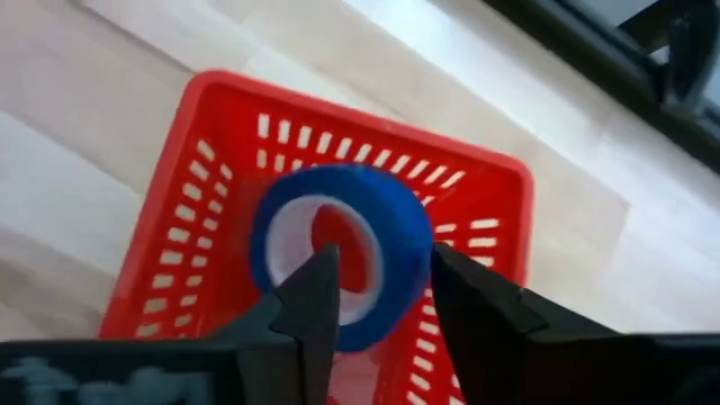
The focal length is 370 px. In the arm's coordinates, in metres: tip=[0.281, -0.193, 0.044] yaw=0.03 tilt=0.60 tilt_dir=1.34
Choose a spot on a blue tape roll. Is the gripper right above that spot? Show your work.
Blue tape roll: at (363, 191)
Going straight down, the gripper lands at: (394, 265)
Gap right in the picture: about -0.010 m
Gap up in the picture: about 0.021 m
Picture right, in the arm's axes = (cos(yaw), sin(yaw)) = (cos(0.03), sin(0.03)) = (1.000, 0.030)
Picture up, in the arm's axes = (-sin(yaw), cos(yaw)) = (-0.030, 1.000)
Move = gap right * picture right + gap up * picture up = -0.010 * (1.000, 0.030) + 0.021 * (-0.030, 1.000) = (-0.011, 0.021) m
Target = tip + move = (0.281, -0.193) + (-0.011, 0.021) = (0.270, -0.172) m
Length of the move = sqrt((-0.011)^2 + 0.021^2) = 0.024 m
Lined up (within 0.02 m)? 0.024 >= 0.02, so no
